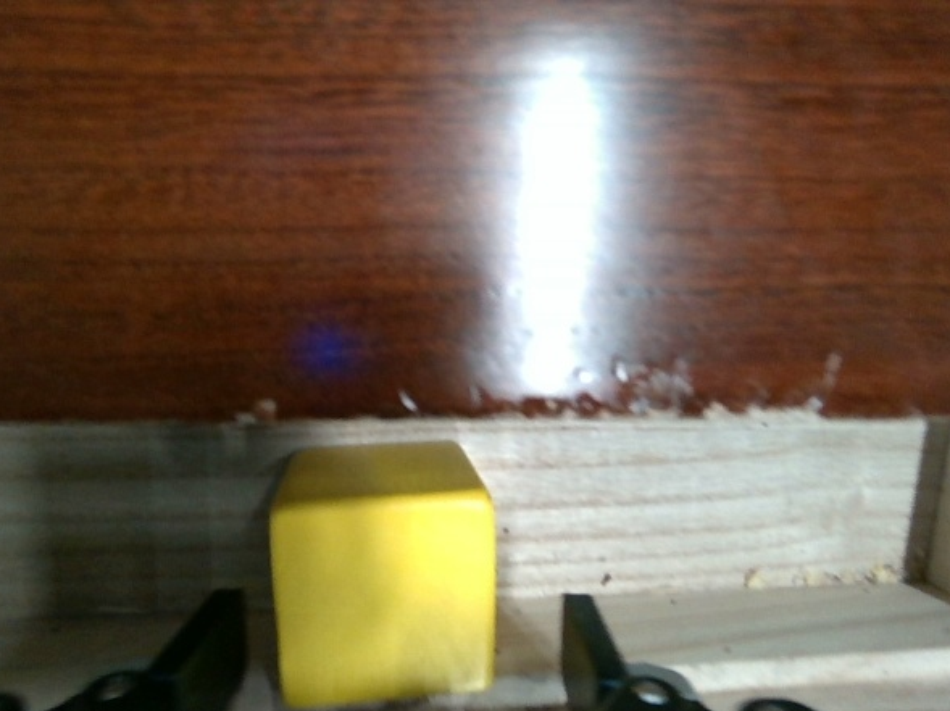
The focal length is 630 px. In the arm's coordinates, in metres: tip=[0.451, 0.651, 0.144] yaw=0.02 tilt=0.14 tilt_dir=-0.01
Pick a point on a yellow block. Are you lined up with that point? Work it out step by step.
Yellow block: pixel (384, 571)
Where the gripper would land: (408, 616)
Gap right in the picture ≈ -0.007 m
Gap up in the picture ≈ 0.025 m
Picture right, in the arm's axes = (cos(yaw), sin(yaw)) = (cos(0.02), sin(0.02)) = (1.000, 0.020)
Picture up, in the arm's axes = (-sin(yaw), cos(yaw)) = (-0.020, 1.000)
Move = gap right × picture right + gap up × picture up = -0.007 × (1.000, 0.020) + 0.025 × (-0.020, 1.000) = (-0.007, 0.025) m
Goal = tip + move = (0.451, 0.651) + (-0.007, 0.025) = (0.444, 0.676) m
Length of the move = √((-0.007)² + 0.025²) = 0.026 m
Lined up (within 0.02 m)? 0.026 ≥ 0.02, so no
